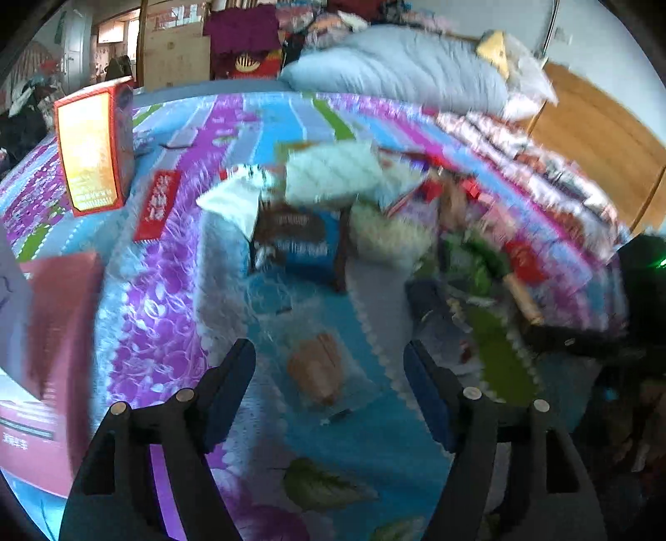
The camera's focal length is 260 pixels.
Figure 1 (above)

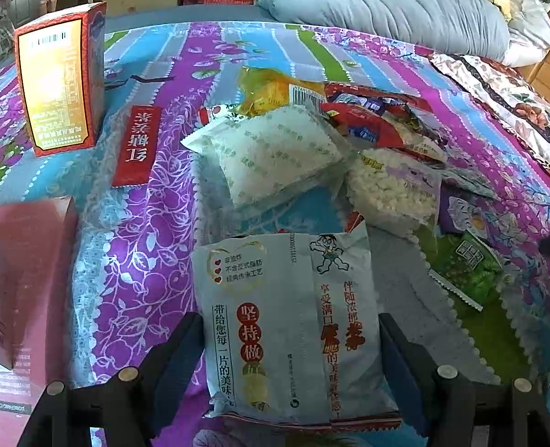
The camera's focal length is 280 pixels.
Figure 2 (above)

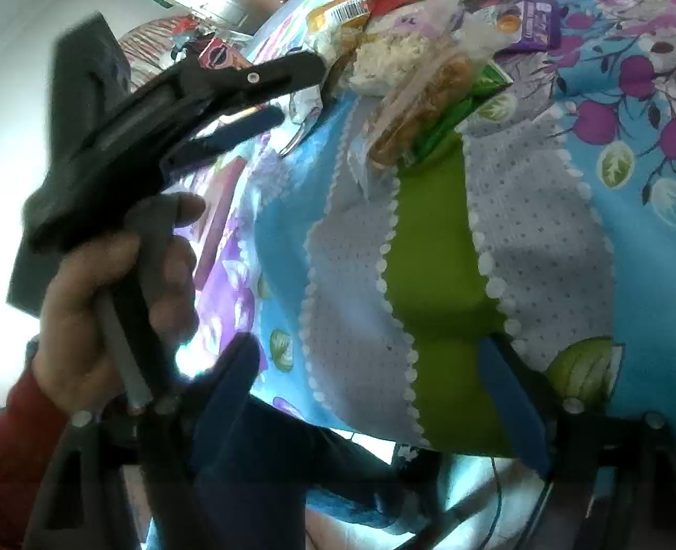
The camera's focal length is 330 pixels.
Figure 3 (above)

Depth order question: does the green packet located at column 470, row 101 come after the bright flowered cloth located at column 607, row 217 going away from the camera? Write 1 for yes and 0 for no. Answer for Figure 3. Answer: 1
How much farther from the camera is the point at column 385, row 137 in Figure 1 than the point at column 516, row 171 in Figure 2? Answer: 12.7 cm
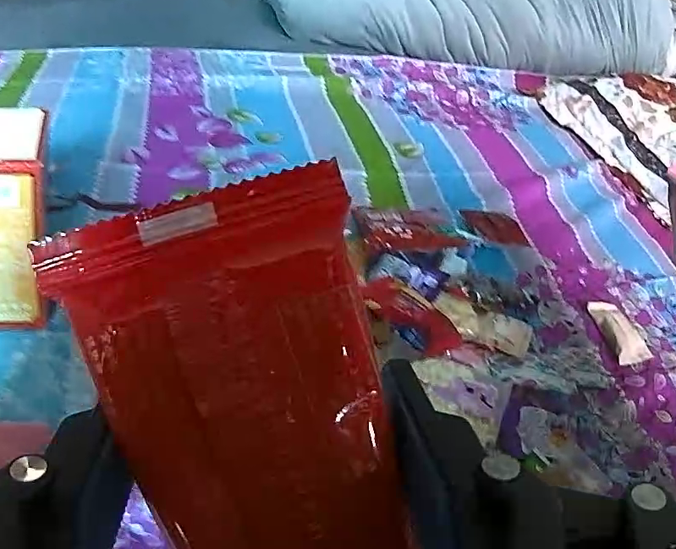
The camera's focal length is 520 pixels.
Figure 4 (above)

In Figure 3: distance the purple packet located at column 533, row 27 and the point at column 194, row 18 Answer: Around 266.0 cm
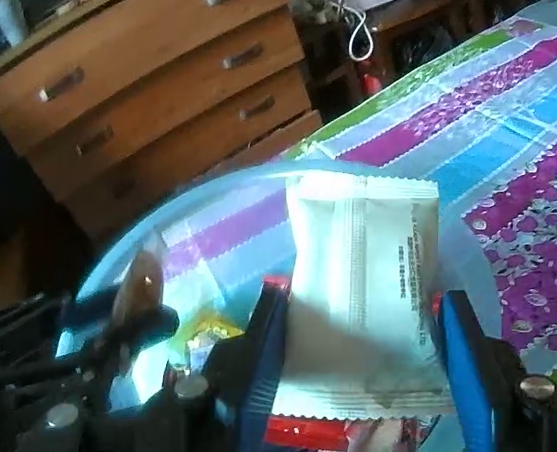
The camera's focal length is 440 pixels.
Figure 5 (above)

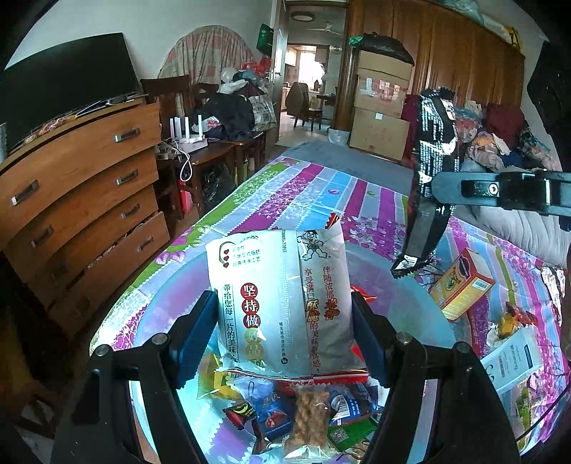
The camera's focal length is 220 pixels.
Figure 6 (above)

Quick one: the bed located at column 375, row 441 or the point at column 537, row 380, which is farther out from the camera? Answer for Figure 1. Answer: The point at column 537, row 380
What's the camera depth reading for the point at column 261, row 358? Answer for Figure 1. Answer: Around 13.8 cm
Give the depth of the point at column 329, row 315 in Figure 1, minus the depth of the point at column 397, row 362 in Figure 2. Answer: 8.7 cm
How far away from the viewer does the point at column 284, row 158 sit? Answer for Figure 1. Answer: Around 23.6 cm
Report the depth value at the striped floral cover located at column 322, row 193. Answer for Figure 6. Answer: Around 69.1 cm
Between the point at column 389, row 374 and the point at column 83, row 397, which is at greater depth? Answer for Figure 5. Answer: The point at column 83, row 397
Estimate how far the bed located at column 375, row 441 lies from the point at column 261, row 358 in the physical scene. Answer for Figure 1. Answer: Around 7.9 cm
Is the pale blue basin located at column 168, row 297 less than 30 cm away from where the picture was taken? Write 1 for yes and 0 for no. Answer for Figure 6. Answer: 1
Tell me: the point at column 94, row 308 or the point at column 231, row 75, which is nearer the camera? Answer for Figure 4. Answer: The point at column 94, row 308
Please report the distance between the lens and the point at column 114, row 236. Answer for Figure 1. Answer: Around 16.8 cm
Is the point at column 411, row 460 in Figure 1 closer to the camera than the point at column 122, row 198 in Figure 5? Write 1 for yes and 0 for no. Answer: 1
